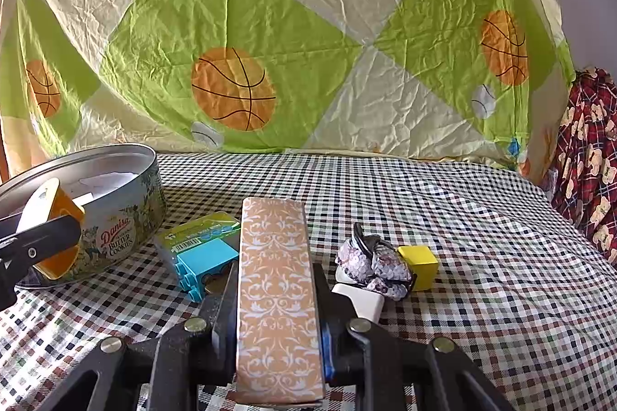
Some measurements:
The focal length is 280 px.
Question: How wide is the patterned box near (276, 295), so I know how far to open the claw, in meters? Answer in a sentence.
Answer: The patterned box near (276, 295) is approximately 0.024 meters in width.

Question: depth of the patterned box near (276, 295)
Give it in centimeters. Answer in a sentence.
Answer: From the viewpoint of this photo, the patterned box near (276, 295) is 8.5 centimeters away.

